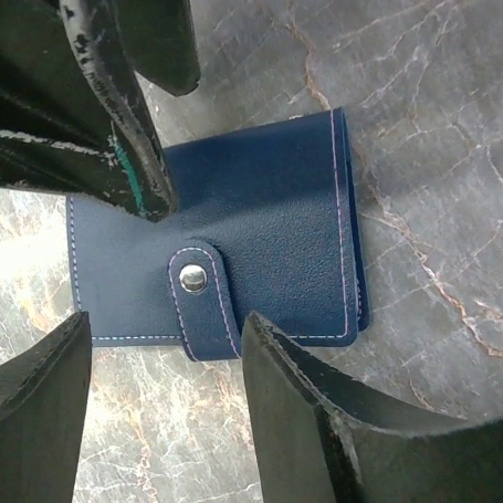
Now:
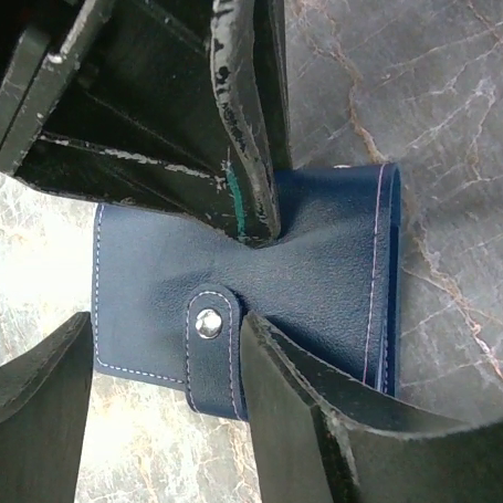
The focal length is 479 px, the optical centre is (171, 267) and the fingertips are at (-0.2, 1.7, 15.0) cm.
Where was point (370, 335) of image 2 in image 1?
[344, 276]
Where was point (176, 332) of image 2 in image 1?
[161, 292]
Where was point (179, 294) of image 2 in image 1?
[159, 255]
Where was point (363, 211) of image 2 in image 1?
[323, 165]
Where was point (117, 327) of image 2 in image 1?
[101, 298]
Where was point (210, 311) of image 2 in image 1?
[192, 266]
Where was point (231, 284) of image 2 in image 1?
[210, 239]
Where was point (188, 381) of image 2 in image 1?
[181, 336]
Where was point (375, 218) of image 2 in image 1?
[336, 169]
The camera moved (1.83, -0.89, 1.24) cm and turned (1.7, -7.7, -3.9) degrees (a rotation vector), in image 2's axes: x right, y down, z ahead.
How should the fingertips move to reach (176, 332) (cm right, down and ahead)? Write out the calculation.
Same point in image 1: (161, 292)
Lens distortion: small
Corrected for the turn = (161, 292) rotated by (-1.7, 7.7, 3.9) degrees = (223, 308)
Shift in x = 223 - 176 = 47 px
Pixels from centre = 223 - 171 = 52 px
Depth = (focal length * move right - pixels from centre * move ahead) / shift = (479 * 1.83 - 52 * 1.24) / 47 = (876.57 - 64.48) / 47 = 812.09 / 47 = 17.3 cm
Right of the camera = (x - centre x) * depth / focal length = (176 - 171) * 17.3 / 479 = 0.2 cm
Down from the camera = (y - centre y) * depth / focal length = (332 - 267) * 17.3 / 479 = 2.3 cm
From the fingertips = (right, down, depth) - fingertips = (0.2, 2.3, 17.3) - (-0.2, 1.7, 15.0) = (0.4, 0.6, 2.3) cm
Between the fingers? no
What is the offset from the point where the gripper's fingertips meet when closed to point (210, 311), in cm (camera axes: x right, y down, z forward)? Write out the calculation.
Same point in image 1: (192, 266)
Lens distortion: small
Corrected for the turn = (192, 266) rotated by (-1.7, 7.7, 3.9) degrees = (257, 284)
Shift in x = 257 - 210 = 47 px
Pixels from centre = 257 - 171 = 86 px
Depth = (focal length * move right - pixels from centre * move ahead) / shift = (479 * 1.83 - 86 * 1.24) / 47 = (876.57 - 106.64) / 47 = 769.93 / 47 = 16.4 cm
Right of the camera = (x - centre x) * depth / focal length = (210 - 171) * 16.4 / 479 = 1.3 cm
Down from the camera = (y - centre y) * depth / focal length = (311 - 267) * 16.4 / 479 = 1.5 cm
From the fingertips = (right, down, depth) - fingertips = (1.3, 1.5, 16.4) - (-0.2, 1.7, 15.0) = (1.5, -0.2, 1.4) cm
Between the fingers? maybe
